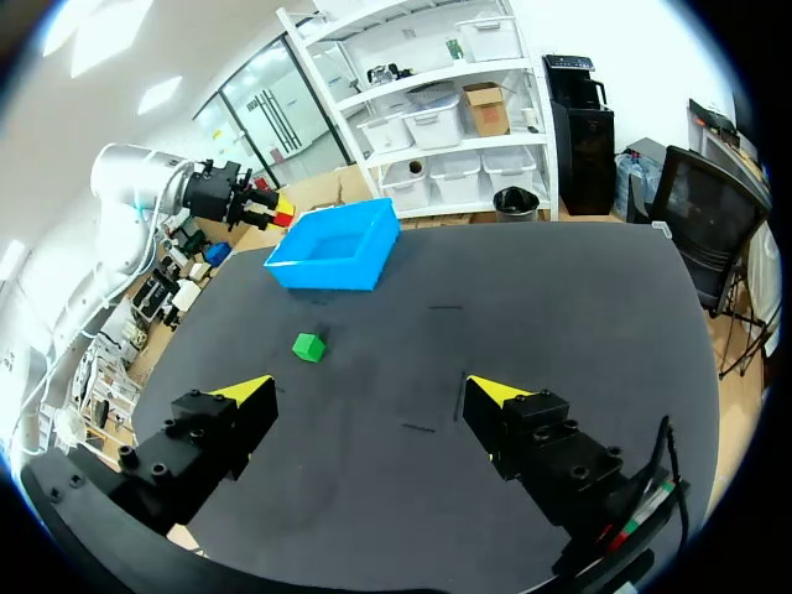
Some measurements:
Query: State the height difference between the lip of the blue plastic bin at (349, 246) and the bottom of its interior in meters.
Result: roughly 0.068 m
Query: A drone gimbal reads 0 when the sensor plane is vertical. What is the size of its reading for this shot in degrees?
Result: roughly 45 degrees
